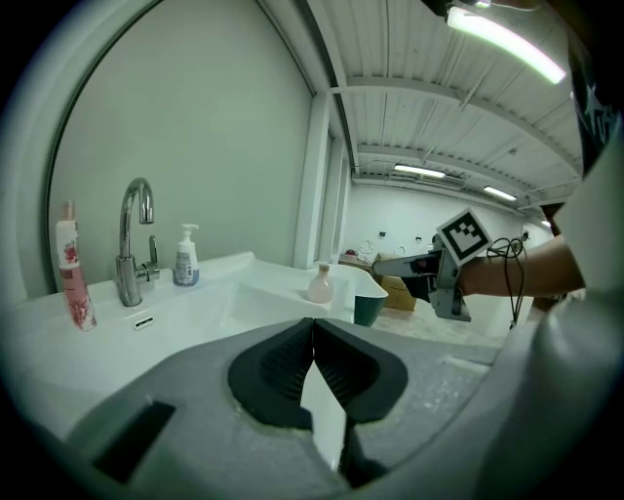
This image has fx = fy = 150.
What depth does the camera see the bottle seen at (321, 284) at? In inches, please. 16.4 in
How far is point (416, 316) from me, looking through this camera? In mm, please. 1647 mm
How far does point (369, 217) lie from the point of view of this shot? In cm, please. 399.3 cm
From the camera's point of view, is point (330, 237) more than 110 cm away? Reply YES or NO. YES
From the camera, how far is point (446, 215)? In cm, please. 331.9 cm
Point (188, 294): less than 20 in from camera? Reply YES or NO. YES
